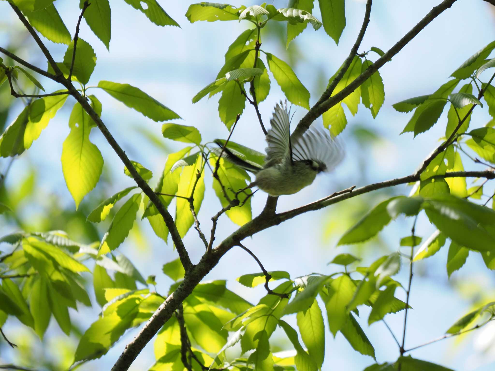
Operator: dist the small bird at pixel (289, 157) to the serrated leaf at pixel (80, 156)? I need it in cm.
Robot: 17.4 cm.
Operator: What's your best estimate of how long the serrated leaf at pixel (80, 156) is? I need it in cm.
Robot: 8.1 cm.
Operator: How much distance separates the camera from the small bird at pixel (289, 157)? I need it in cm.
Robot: 56.3 cm.
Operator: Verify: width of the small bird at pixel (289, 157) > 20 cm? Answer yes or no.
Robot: No.
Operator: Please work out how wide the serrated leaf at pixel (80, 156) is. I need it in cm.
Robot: 3.1 cm.
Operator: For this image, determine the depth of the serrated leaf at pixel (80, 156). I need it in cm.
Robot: 51.1 cm.
